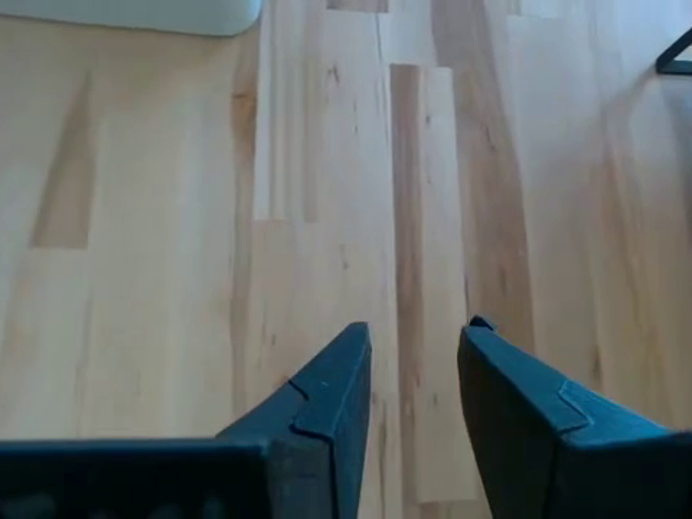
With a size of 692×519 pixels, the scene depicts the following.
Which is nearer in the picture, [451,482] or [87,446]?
[87,446]

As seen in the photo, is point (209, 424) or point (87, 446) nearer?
point (87, 446)

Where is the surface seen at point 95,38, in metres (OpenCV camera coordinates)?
(-0.160, -0.142, 0.308)

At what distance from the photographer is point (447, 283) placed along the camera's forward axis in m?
0.292

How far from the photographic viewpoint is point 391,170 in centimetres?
30.5

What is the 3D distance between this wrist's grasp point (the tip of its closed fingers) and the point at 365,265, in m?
0.182

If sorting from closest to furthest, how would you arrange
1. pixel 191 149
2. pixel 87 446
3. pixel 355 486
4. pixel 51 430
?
pixel 87 446 → pixel 355 486 → pixel 51 430 → pixel 191 149

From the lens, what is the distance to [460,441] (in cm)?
27.3

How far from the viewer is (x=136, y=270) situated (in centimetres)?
27.8

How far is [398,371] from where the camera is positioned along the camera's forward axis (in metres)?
0.278

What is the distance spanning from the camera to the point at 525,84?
32.9 centimetres

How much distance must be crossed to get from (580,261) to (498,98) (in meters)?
0.126

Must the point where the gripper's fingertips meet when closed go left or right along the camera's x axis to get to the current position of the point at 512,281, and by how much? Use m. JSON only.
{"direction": "right", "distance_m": 0.091}

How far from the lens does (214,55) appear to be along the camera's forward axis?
0.312 m

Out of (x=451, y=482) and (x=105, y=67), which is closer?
(x=451, y=482)

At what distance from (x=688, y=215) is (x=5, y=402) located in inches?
17.44

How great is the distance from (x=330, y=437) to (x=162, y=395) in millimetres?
236

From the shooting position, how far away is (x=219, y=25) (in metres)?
0.316

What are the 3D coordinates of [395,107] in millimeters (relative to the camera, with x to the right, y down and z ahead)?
(34, -102, 315)

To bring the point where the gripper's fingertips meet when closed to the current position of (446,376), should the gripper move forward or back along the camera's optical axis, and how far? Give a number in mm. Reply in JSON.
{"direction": "forward", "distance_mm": 172}

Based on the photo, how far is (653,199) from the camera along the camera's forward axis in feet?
1.046

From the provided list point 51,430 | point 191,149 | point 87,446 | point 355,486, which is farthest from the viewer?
point 191,149

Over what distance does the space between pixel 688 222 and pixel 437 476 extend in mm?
248

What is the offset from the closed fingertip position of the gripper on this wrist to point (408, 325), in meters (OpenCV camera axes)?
(0.022, 0.021, 0.177)

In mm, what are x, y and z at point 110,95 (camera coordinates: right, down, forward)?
(-147, -102, 300)

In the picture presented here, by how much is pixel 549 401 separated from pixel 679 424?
0.299 metres

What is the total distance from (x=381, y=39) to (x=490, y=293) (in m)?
0.190
